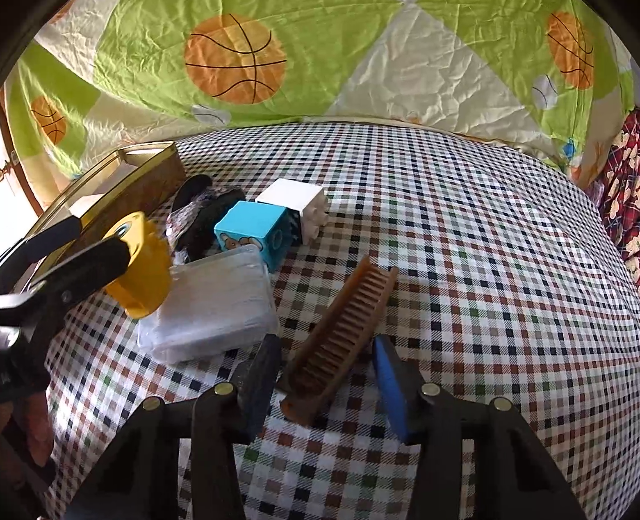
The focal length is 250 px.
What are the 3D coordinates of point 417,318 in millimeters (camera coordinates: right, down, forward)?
(55, 33, 133)

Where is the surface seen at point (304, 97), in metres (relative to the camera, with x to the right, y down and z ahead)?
(-0.024, -0.234, 0.308)

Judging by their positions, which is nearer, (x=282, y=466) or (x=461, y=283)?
(x=282, y=466)

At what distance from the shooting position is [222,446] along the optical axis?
4.7cm

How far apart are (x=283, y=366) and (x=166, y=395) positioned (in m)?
0.070

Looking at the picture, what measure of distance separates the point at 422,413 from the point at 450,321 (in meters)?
0.084

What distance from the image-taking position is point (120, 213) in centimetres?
18.6

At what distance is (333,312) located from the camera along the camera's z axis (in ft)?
0.402

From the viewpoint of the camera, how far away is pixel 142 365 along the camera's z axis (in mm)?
115

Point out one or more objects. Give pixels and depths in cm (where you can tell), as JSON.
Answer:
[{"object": "white block", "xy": [294, 198], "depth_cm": 16.3}, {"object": "clear plastic box", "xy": [212, 305]}, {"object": "brown comb", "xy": [343, 329], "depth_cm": 11.8}, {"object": "blue block", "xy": [253, 227], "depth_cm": 14.5}]

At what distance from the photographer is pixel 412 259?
0.536ft

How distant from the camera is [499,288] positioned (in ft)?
0.467

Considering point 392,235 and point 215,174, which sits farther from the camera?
point 215,174

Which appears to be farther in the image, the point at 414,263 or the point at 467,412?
the point at 414,263

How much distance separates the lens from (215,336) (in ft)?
0.356

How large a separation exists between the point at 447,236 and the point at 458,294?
0.180 ft

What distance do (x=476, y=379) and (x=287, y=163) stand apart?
0.264 m

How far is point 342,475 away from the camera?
0.263ft
